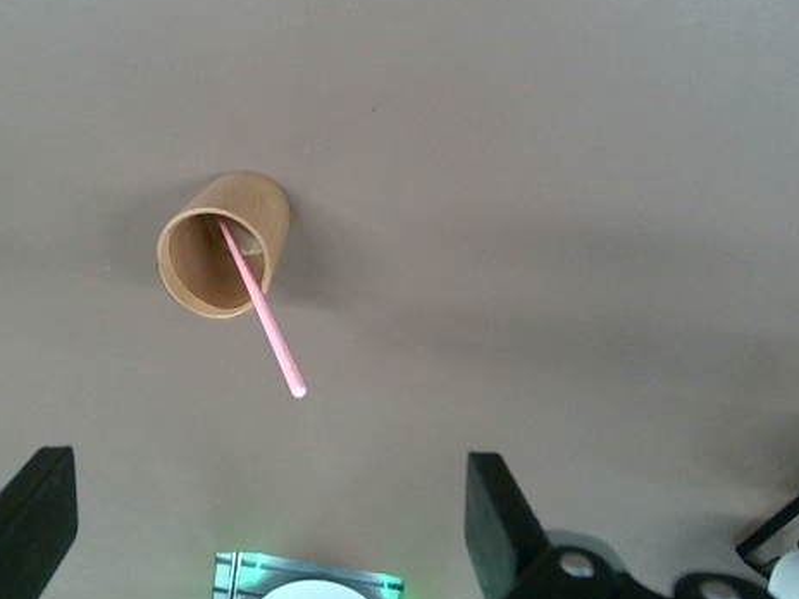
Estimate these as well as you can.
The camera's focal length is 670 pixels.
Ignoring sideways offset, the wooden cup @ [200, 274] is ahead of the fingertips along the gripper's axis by 34.9 cm.
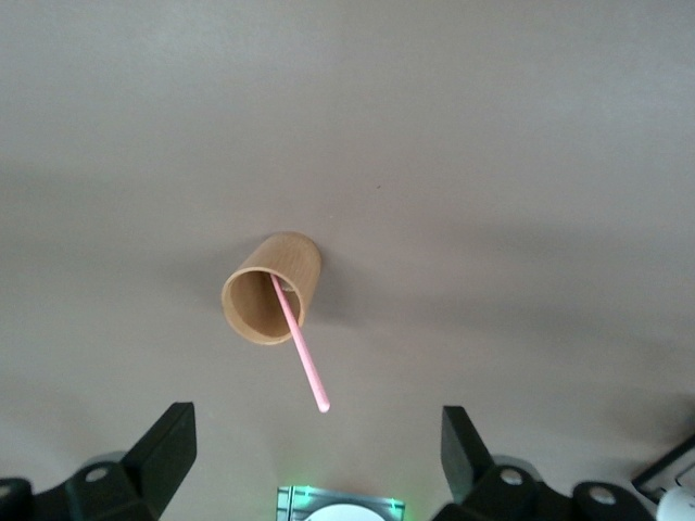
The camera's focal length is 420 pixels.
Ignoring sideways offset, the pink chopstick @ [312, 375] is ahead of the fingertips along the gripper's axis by 18.7 cm.
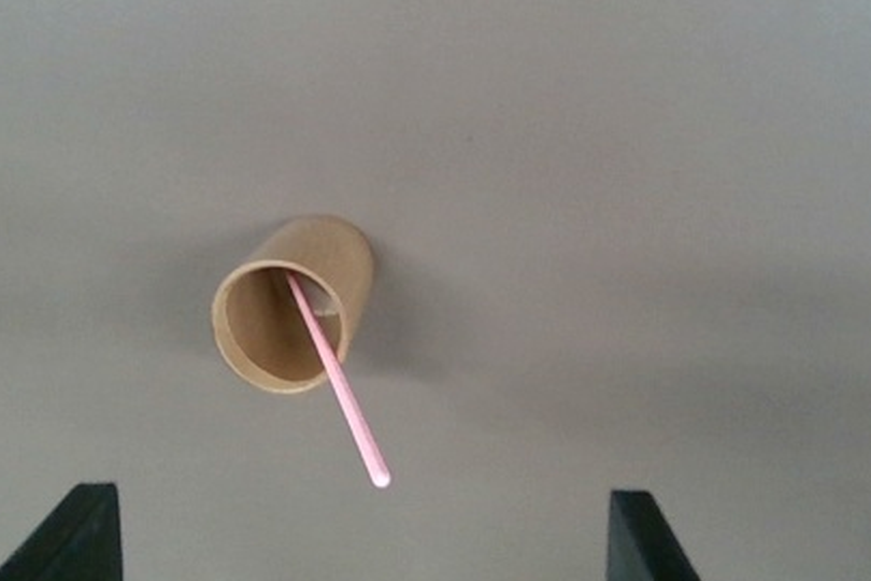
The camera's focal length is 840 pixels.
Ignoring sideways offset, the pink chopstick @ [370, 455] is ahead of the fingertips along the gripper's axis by 24.6 cm.
